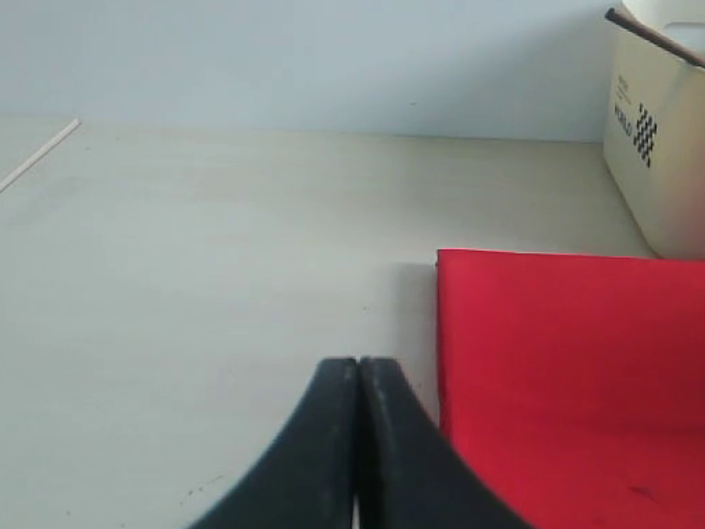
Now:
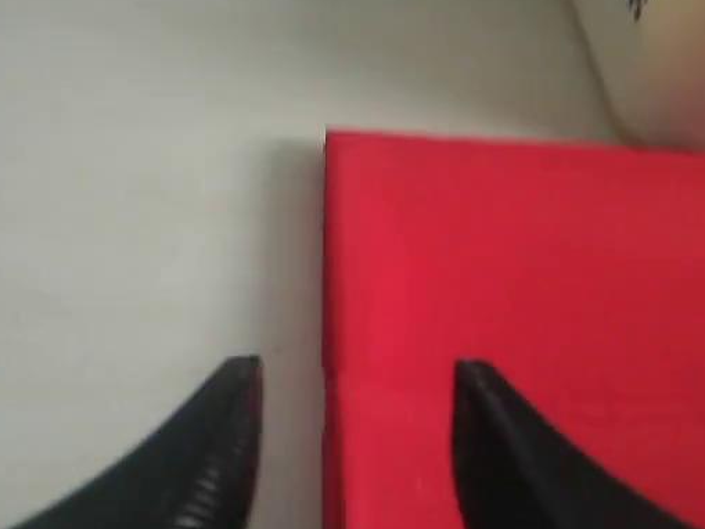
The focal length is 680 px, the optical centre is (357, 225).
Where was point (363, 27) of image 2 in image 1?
[452, 196]
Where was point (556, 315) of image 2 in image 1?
[605, 345]
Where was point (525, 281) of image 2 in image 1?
[580, 326]
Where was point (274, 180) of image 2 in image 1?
[396, 286]
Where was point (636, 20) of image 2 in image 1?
[648, 166]
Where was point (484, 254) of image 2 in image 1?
[547, 310]
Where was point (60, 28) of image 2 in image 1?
[248, 211]
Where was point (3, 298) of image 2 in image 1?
[226, 353]
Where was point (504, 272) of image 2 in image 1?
[564, 321]
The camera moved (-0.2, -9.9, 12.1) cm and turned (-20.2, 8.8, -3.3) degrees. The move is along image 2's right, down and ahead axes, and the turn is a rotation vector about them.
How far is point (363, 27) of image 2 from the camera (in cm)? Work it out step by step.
Match in image 1: (452, 196)
Lens distortion: small
Corrected for the turn = (452, 196) rotated by (20.2, -8.8, 3.3) degrees = (358, -54)
Disparity in y = -54 - 27 = -81 px
Pixels from centre = -54 - 225 = -279 px
Depth = (focal length * move down - pixels from centre * move ahead) / disparity = (680 * (-9.9) - (-279) * 12.1) / (-81) = (-6732 - (-3375.9)) / (-81) = -3356.1 / (-81) = 41.4 cm
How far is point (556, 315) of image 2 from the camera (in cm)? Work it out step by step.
Match in image 1: (605, 345)
Lens distortion: small
Corrected for the turn = (605, 345) rotated by (20.2, -8.8, 3.3) degrees = (491, 113)
Disparity in y = 113 - 315 = -202 px
Pixels from centre = 113 - 225 = -112 px
Depth = (focal length * move down - pixels from centre * move ahead) / disparity = (680 * (-9.9) - (-112) * 12.1) / (-202) = (-6732 - (-1355.2)) / (-202) = -5376.8 / (-202) = 26.6 cm
